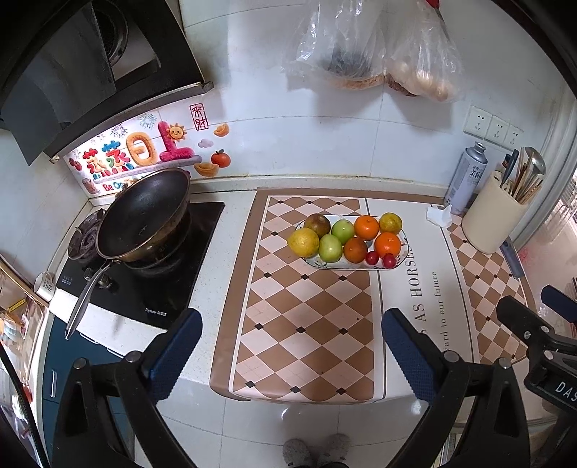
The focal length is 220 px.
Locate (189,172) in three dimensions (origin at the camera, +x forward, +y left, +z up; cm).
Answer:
(65.1, 33.4, 23.9)

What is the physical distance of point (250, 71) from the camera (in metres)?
0.391

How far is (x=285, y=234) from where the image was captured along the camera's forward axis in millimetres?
561

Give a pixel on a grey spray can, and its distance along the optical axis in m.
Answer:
[465, 179], 0.468 m

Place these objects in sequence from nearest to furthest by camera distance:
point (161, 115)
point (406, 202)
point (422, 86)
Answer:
point (422, 86), point (161, 115), point (406, 202)

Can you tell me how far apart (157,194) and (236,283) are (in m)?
0.359

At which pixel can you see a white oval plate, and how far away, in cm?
[404, 253], 46.9 cm

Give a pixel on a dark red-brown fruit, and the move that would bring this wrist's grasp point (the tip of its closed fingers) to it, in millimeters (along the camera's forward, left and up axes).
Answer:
(316, 224), offset (358, -59, 79)

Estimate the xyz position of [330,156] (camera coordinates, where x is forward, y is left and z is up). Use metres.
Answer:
(0.580, -0.113, 0.247)

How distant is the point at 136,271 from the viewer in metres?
0.513

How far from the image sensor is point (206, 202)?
2.168ft

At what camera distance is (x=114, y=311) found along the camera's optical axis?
44.1cm

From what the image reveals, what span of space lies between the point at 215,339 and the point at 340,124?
58.3cm

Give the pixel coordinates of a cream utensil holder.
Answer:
(494, 215)

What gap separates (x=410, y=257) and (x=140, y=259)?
643 mm

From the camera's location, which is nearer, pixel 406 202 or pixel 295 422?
pixel 406 202

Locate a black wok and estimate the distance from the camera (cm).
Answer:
[144, 214], 55.2 cm

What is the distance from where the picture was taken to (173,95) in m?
0.355

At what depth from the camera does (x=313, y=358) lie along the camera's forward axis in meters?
0.375

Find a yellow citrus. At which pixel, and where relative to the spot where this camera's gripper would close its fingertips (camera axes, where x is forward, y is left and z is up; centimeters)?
(304, 242), offset (31.3, -2.8, 3.9)

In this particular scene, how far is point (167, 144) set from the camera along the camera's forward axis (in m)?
0.557

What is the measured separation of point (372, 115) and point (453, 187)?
13.23 inches

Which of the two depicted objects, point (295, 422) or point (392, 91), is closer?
point (392, 91)
